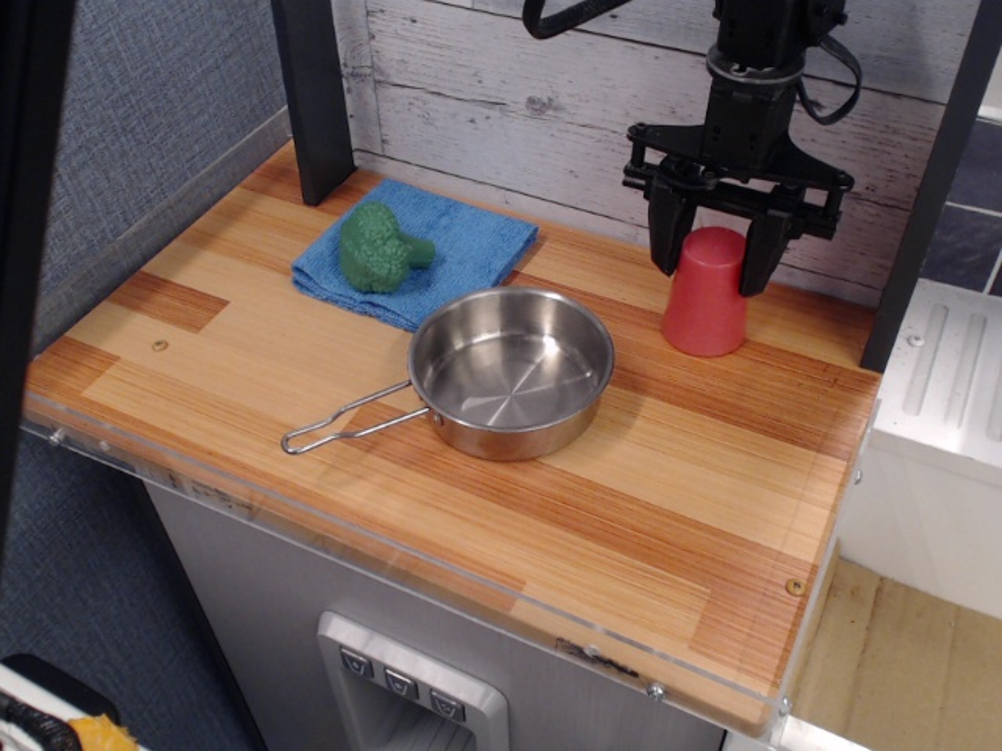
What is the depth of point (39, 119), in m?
0.141
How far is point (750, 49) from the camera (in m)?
0.383
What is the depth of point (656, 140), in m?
0.435
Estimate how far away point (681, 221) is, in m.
0.458
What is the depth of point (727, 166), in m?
0.418
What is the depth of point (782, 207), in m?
0.421
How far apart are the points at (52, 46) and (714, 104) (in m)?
0.316
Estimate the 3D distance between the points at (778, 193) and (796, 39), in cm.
7.5
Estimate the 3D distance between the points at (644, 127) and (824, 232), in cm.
9.5
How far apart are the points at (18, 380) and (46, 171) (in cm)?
3.5
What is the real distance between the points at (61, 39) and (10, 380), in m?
0.055
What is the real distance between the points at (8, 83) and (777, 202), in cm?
34.9
